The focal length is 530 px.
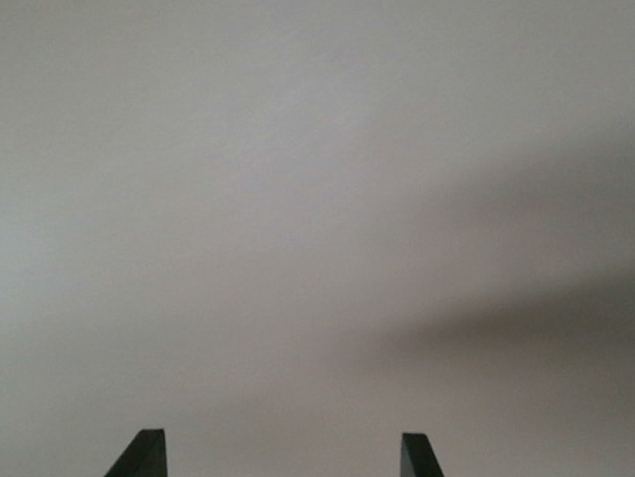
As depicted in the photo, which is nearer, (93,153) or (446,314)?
(446,314)

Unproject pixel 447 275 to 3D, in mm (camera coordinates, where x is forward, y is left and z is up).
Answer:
(272, -67, -20)

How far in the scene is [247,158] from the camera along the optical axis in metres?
0.289

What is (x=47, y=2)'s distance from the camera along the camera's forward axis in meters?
0.302

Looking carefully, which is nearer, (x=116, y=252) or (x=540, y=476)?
(x=540, y=476)

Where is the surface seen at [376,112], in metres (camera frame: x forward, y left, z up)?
(0.266, -0.030, 0.063)

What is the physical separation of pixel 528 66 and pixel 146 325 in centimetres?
25.6

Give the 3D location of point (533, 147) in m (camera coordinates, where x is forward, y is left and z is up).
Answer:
(0.251, -0.103, 0.043)

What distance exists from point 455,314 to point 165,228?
0.562 feet

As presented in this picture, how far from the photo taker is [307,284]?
0.293 m

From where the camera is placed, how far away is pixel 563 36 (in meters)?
0.239

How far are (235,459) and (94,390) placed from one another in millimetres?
105

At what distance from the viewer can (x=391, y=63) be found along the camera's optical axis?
0.260 meters

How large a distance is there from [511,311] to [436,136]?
0.316 feet

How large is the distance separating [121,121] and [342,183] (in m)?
0.133

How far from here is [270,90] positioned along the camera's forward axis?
27.8 centimetres

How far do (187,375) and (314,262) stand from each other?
113 mm

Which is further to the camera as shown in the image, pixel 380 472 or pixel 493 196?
pixel 380 472

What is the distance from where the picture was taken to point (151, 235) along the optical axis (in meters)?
0.313

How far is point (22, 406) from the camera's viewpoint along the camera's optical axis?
0.366 m

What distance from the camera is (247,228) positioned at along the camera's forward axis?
0.972ft
